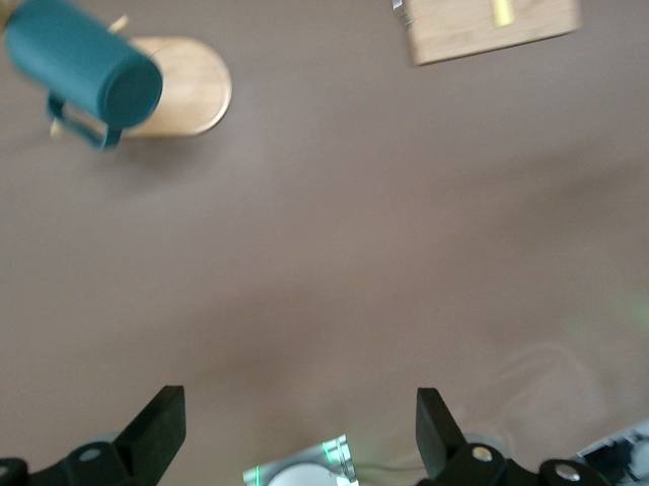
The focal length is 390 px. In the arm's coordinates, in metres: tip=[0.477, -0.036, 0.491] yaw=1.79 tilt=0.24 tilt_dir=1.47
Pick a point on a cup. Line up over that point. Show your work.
Cup: at (86, 71)
Spot straight below the gripper: (252, 238)
Error right in the image ≈ -0.145 m
Error up in the image ≈ 0.188 m
Image right, in the arm's axes = (cos(yaw), sin(yaw)) = (cos(1.79), sin(1.79)) = (-0.217, 0.976)
Image up, in the arm's axes = (-sin(yaw), cos(yaw)) = (-0.976, -0.217)
Move = error right × image right + error up × image up = -0.145 × (-0.217, 0.976) + 0.188 × (-0.976, -0.217) = (-0.152, -0.182) m
Target = tip + move = (0.477, -0.036) + (-0.152, -0.182) = (0.325, -0.218) m
Length of the move = √((-0.152)² + (-0.182)²) = 0.237 m
Already lined up (within 0.02 m)? 0.237 ≥ 0.02, so no
